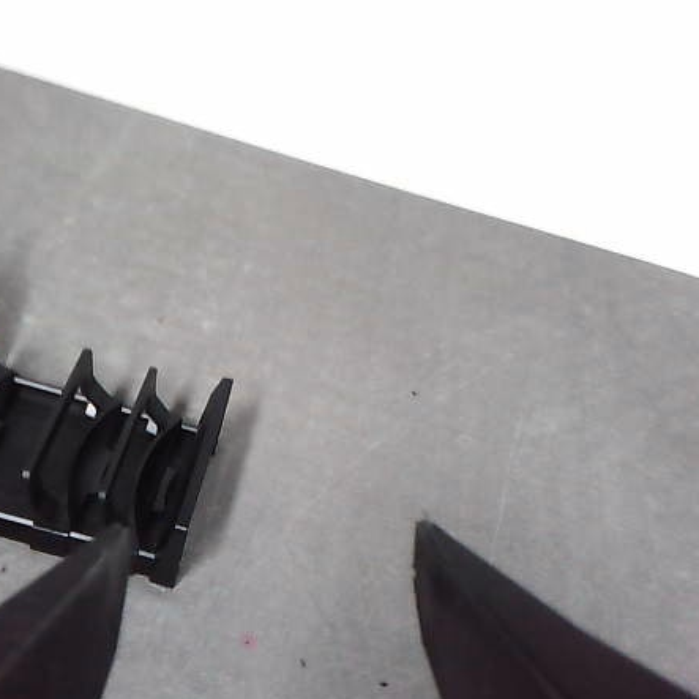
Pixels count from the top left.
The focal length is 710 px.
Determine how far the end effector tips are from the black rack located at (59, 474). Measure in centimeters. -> 37.1 centimeters away.
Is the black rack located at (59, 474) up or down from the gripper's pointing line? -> It's down in the gripper's frame.
